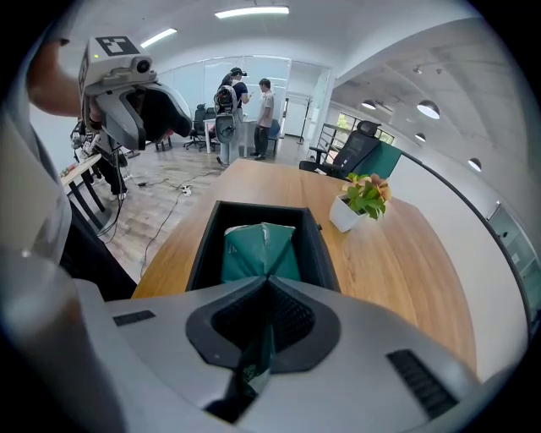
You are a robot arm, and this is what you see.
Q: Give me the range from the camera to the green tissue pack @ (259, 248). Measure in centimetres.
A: 12.9 cm
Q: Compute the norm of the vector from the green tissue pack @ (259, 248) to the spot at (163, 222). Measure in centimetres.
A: 151.8 cm
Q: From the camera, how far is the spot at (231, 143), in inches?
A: 81.1 in
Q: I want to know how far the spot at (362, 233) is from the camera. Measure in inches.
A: 11.4 in
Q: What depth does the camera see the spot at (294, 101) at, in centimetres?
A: 372.7 cm
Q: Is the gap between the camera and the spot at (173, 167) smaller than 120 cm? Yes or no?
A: no
